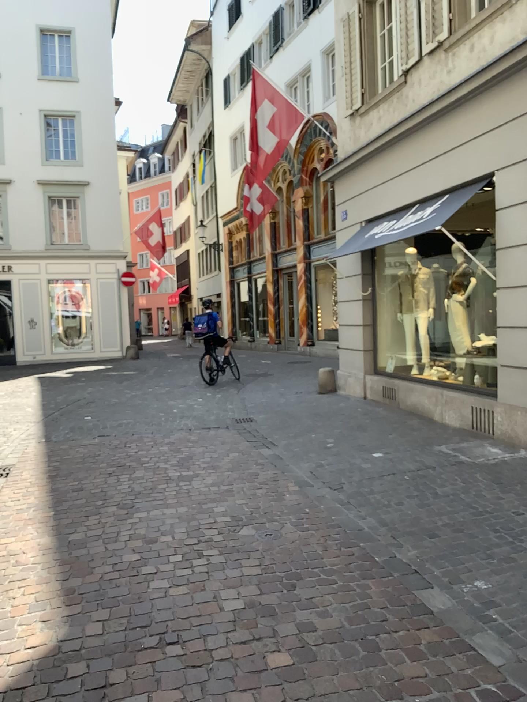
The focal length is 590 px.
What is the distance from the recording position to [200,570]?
347 cm

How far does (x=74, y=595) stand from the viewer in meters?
3.22

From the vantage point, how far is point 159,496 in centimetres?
491

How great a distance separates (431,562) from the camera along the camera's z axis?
11.7 ft

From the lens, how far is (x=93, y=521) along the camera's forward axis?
4.38 metres

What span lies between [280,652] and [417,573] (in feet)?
3.72

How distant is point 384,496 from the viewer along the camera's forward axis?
15.5ft

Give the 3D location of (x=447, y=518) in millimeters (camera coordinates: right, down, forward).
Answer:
(1316, 1220, 4227)

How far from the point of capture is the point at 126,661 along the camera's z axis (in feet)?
8.57

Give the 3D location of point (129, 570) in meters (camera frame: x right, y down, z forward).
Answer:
(-0.81, 1.32, 3.50)

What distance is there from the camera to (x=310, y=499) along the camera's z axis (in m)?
4.76

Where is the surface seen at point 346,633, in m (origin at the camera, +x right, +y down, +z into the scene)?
(0.39, 1.36, 2.80)

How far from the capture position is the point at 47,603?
3158mm

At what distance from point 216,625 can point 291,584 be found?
0.57m

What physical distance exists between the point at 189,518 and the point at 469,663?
7.58 ft
